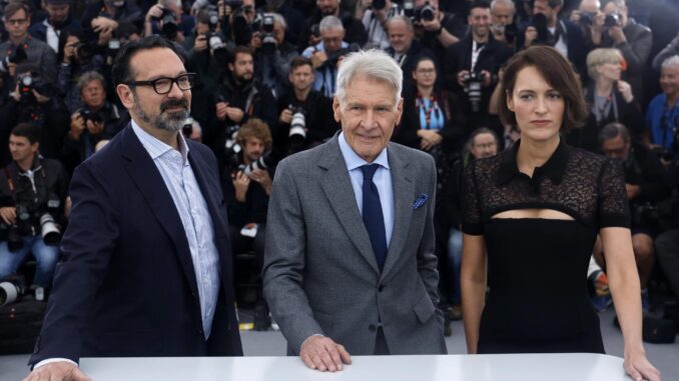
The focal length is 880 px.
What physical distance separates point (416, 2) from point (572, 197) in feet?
16.7

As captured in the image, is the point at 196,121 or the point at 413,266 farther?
the point at 196,121

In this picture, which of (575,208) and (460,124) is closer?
(575,208)

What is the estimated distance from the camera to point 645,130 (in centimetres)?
624

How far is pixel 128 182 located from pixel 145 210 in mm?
91

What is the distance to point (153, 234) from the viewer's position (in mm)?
2281

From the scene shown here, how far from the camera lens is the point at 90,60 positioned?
6.67 metres

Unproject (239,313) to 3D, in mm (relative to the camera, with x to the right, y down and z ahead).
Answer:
(-664, 821, 5859)

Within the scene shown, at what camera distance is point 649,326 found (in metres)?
5.19

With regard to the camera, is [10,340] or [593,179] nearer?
[593,179]

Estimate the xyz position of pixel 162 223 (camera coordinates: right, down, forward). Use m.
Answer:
(-0.46, 0.09, 2.29)

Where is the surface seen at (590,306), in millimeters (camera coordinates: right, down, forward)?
(665, 308, 2330)

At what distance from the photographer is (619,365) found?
1972mm

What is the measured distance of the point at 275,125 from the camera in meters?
6.09

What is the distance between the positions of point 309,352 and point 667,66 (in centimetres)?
499

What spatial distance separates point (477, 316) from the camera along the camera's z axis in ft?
8.04

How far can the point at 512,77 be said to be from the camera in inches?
92.4

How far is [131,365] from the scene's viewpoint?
6.38 feet

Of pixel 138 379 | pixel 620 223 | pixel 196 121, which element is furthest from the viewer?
pixel 196 121

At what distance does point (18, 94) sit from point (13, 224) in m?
1.10

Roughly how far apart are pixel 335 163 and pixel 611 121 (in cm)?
422

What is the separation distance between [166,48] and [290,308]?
0.82m

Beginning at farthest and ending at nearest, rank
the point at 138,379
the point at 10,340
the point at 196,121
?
1. the point at 196,121
2. the point at 10,340
3. the point at 138,379
